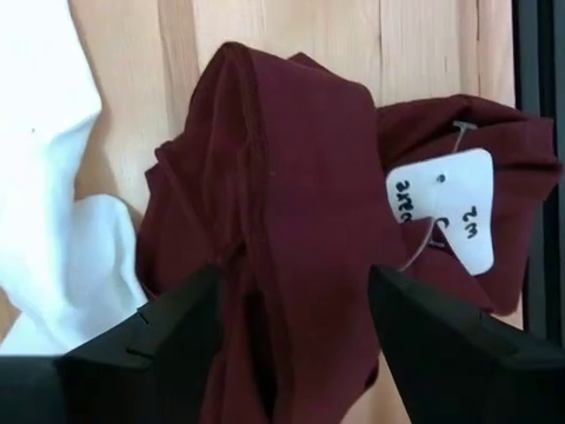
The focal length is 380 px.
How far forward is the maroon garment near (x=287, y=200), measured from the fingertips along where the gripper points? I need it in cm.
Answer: About 1.2 cm
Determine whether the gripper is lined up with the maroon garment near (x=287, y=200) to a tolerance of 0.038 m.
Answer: Yes
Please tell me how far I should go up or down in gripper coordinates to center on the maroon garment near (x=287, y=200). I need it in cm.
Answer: Up: 2.0 cm
